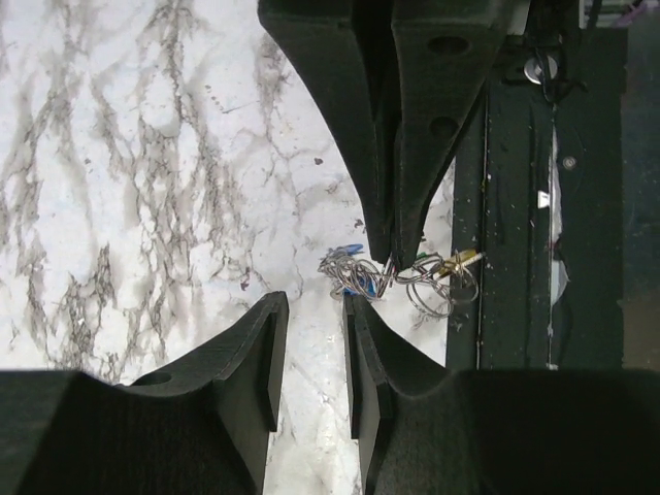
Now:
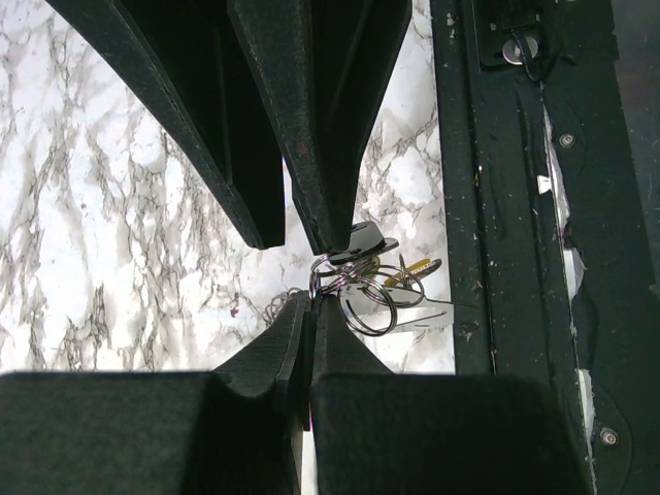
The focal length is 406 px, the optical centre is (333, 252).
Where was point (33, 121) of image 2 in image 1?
[28, 59]
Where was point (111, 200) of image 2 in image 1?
[119, 159]
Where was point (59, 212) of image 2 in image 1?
[59, 165]
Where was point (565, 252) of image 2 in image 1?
[553, 263]
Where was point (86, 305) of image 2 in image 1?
[90, 264]
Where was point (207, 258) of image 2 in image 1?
[220, 230]
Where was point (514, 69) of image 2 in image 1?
[531, 86]
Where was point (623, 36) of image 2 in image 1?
[632, 71]
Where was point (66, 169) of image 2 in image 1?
[68, 119]
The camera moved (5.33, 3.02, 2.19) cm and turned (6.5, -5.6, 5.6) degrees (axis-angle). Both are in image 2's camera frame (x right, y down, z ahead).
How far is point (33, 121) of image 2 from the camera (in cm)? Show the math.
Match in image 1: (28, 59)
Lens distortion: small
Without the rotation = (28, 59) rotated by (-6.5, 5.6, -5.6) degrees = (83, 148)
Disparity in x = 83 - 33 = 50 px
Pixels from centre = 83 - 333 = -250 px
Depth = (focal length * move right - pixels from centre * move ahead) / disparity = (406 * 5.33 - (-250) * 2.19) / 50 = (2163.98 - (-547.5)) / 50 = 2711.48 / 50 = 54.2 cm
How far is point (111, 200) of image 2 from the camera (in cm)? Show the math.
Match in image 1: (119, 159)
Lens distortion: small
Without the rotation = (119, 159) rotated by (-6.5, 5.6, -5.6) degrees = (165, 227)
Disparity in x = 165 - 111 = 54 px
Pixels from centre = 165 - 333 = -168 px
Depth = (focal length * move right - pixels from centre * move ahead) / disparity = (406 * 5.33 - (-168) * 2.19) / 54 = (2163.98 - (-367.92)) / 54 = 2531.9 / 54 = 46.9 cm
